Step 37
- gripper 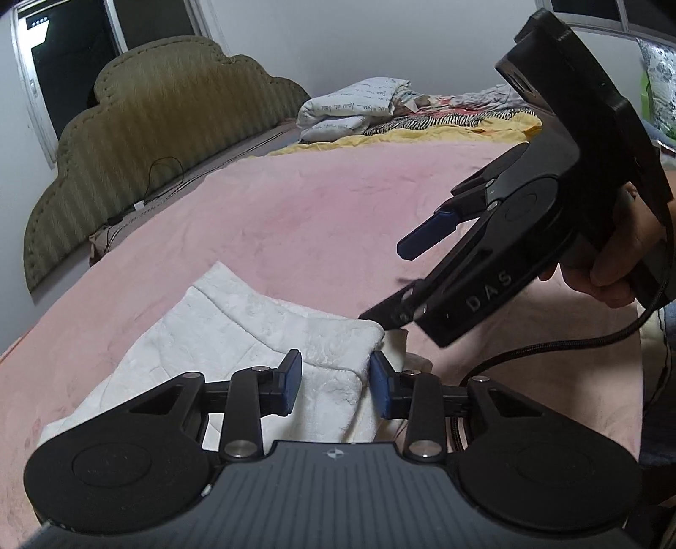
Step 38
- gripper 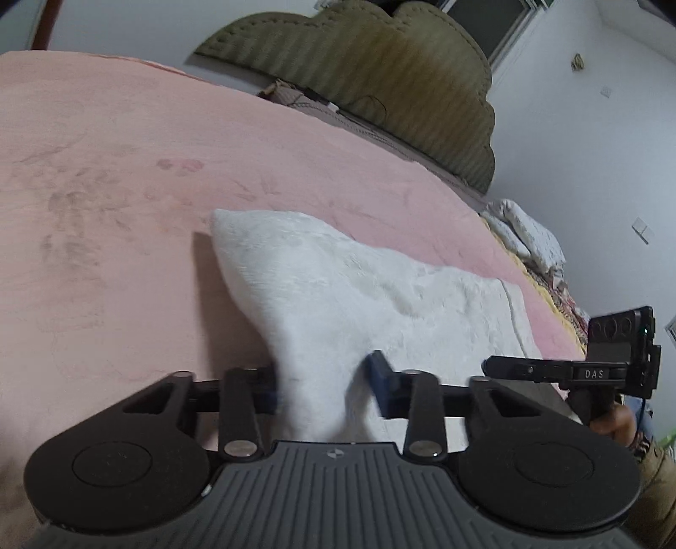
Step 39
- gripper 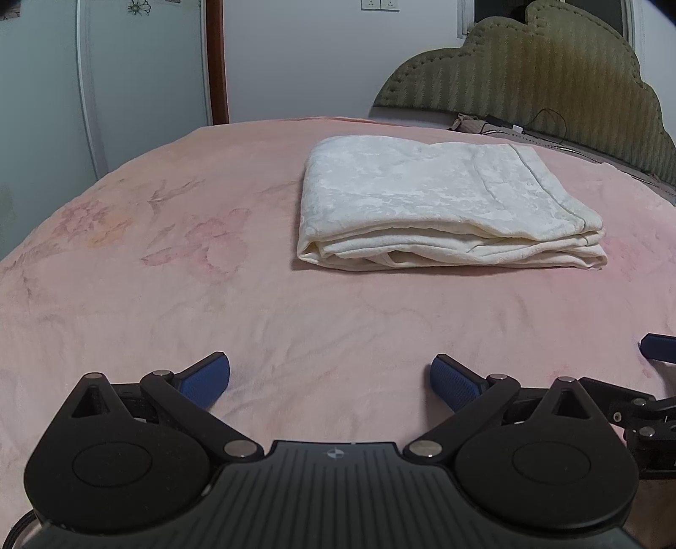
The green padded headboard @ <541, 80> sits 103.8 centimeters from the camera.
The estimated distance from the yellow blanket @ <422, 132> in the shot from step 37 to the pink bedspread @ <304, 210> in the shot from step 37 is 40.6 centimeters.
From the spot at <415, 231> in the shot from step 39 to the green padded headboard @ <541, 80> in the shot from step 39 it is 160.4 centimeters.
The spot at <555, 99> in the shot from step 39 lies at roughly 107.5 centimeters from the camera.
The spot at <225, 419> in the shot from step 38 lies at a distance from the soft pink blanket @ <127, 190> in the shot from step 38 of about 19.2 centimeters.
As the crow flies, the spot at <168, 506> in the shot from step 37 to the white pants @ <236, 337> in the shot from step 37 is 15.6 centimeters.
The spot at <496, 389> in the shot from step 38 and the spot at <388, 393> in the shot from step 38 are 3.9 centimeters apart.
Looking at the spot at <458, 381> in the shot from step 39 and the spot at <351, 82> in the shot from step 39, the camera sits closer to the spot at <458, 381> in the shot from step 39.
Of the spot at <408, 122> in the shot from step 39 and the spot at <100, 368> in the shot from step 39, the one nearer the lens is the spot at <100, 368> in the shot from step 39.
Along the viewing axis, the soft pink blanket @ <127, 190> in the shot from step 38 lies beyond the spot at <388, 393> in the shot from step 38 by 7.5 centimeters.
